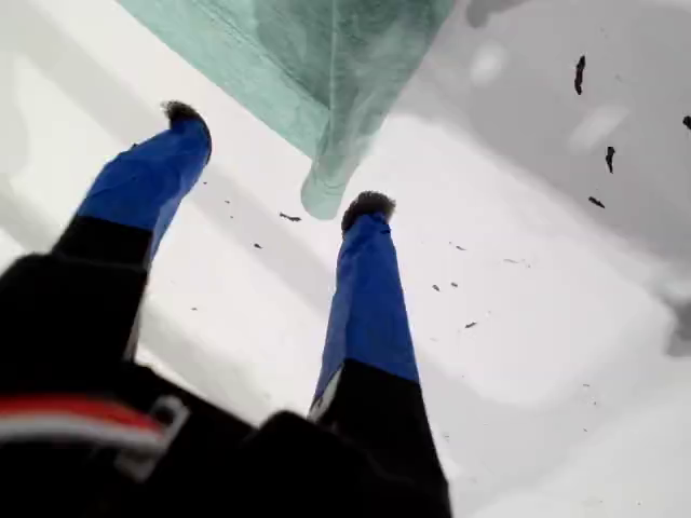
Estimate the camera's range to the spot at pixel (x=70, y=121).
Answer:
About 26.8 centimeters from the camera.
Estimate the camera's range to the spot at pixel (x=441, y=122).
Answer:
About 19.3 centimeters from the camera.
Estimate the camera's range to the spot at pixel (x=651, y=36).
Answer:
About 15.4 centimeters from the camera.
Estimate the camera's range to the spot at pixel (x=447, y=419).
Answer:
About 28.7 centimeters from the camera.
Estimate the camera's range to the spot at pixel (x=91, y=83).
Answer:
About 24.9 centimeters from the camera.
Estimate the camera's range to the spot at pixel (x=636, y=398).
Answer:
About 23.1 centimeters from the camera.
